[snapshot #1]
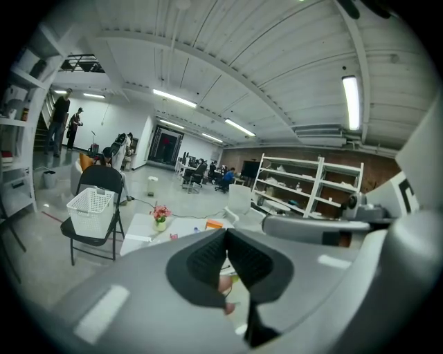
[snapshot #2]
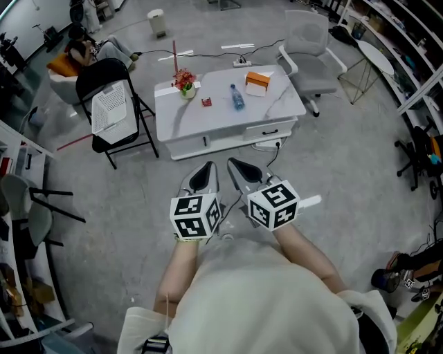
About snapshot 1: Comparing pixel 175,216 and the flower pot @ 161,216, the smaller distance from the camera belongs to the flower pot @ 161,216.
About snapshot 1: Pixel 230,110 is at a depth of 3.00 m.
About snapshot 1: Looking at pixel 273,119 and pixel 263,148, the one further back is pixel 263,148.
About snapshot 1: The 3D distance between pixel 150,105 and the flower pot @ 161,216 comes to 4.84 m.
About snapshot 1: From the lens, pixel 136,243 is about 0.47 m away.
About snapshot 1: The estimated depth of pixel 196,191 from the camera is 3.51 m.
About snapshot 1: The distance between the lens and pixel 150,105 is 3.25 m.
